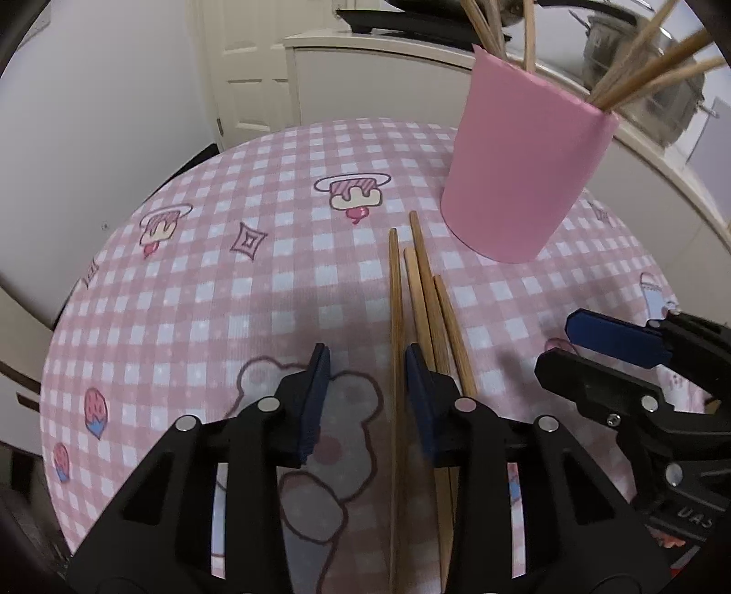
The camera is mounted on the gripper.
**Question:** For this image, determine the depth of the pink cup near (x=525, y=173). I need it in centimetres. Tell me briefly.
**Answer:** 10.9 cm, roughly.

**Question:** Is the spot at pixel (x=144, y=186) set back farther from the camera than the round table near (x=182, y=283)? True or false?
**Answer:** True

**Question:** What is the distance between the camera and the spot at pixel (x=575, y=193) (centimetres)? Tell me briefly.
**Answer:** Estimated at 11.3 cm.

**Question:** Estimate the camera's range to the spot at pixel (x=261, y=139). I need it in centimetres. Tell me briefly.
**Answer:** Around 23.2 cm.

